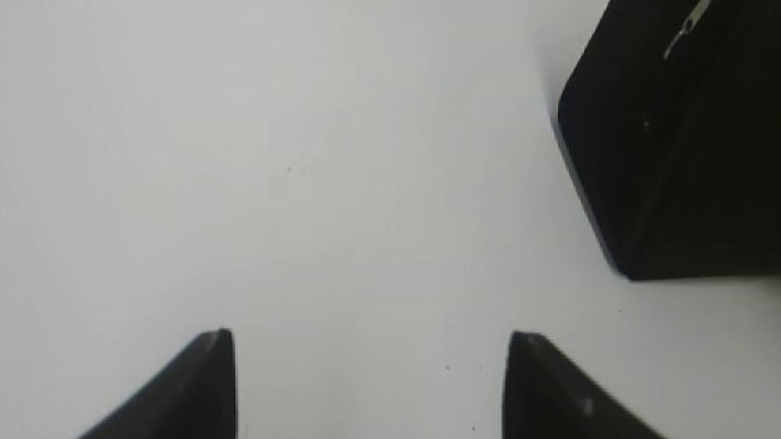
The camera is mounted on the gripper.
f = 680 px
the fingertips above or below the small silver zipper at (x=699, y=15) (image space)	below
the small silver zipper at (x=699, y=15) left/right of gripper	right
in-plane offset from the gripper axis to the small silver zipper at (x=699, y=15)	right by 16.5 cm; up by 4.0 cm
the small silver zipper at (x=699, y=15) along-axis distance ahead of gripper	25.2 cm
